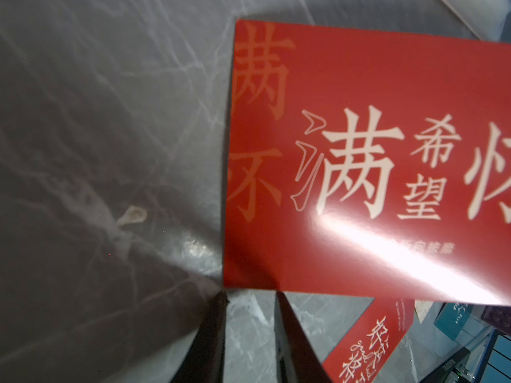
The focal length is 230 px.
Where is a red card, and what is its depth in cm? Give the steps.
Location: (406, 145)
Edges: (397, 297), (415, 34)
Size in pixels = √((415 - 397)² + (297 - 34)²) = 264 px
True size ≈ 9.7 cm
Depth = focal length · true size / size in pixels = 230 · 9.7 / 264 = 8.5 cm
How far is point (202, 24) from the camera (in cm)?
6.8
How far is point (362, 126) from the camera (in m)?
0.083
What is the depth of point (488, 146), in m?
0.086
